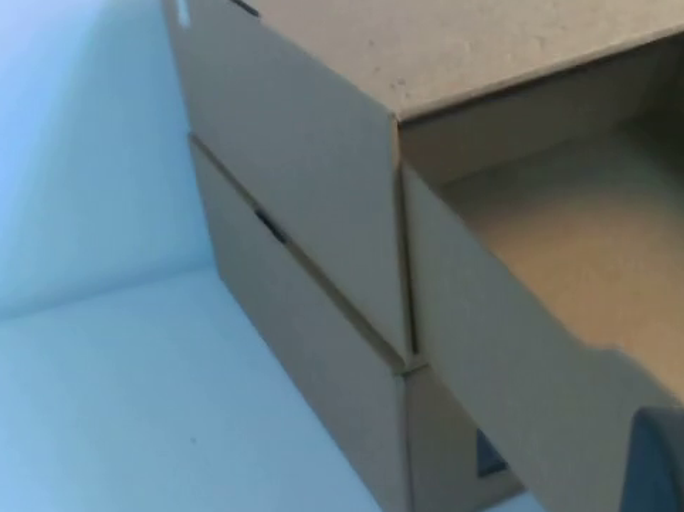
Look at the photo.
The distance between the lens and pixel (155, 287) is 73.6cm.
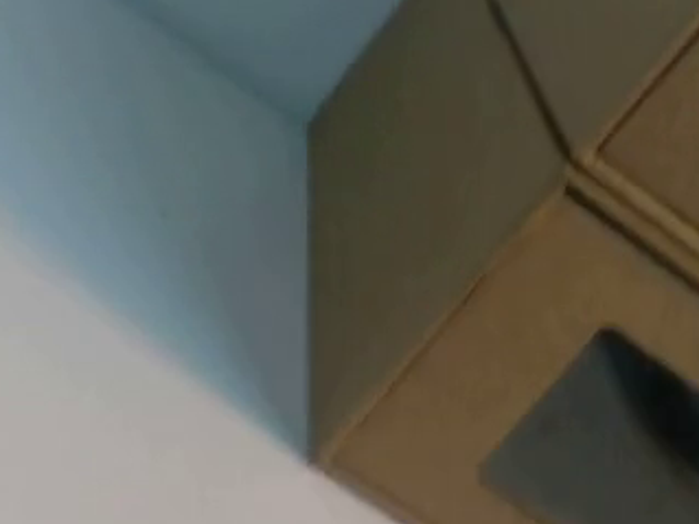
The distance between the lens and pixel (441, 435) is 41.4cm.
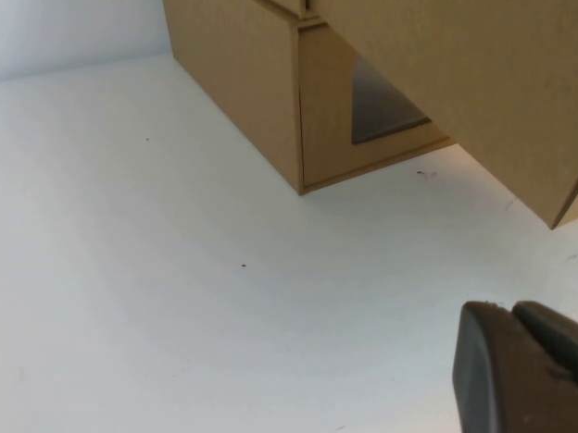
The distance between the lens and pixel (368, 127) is 45.7cm.
